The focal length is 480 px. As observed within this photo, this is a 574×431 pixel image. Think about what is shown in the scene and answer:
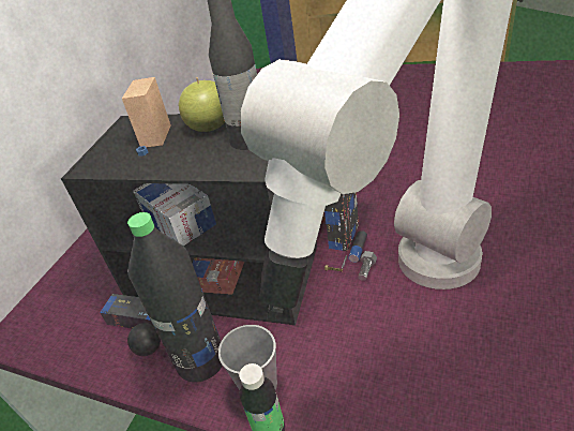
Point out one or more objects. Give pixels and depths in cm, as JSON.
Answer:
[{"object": "battery", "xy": [358, 247], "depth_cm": 93.4}, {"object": "cup", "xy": [248, 351], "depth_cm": 74.9}, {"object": "ball", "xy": [144, 340], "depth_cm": 78.8}, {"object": "box", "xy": [177, 209], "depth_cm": 77.0}]

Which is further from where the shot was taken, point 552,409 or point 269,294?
point 552,409

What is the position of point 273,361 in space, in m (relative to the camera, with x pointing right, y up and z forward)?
(-0.020, -0.211, 0.686)

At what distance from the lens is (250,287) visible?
35.78 inches

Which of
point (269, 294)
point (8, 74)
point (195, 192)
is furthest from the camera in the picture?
point (8, 74)

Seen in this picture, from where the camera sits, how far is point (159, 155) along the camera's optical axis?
0.74 m

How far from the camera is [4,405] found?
148.7 centimetres

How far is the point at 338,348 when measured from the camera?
0.79 m

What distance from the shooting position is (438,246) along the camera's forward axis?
0.80m

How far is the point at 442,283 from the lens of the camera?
2.755 feet

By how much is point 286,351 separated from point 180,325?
202 mm

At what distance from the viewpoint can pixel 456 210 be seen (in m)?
0.78

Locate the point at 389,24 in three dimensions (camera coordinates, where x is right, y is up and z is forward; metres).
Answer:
(0.094, 0.179, 0.465)

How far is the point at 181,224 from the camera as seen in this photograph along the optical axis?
77.6 centimetres

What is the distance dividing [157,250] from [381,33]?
0.37m

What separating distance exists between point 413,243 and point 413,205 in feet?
0.35

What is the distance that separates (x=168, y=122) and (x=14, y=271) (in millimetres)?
483
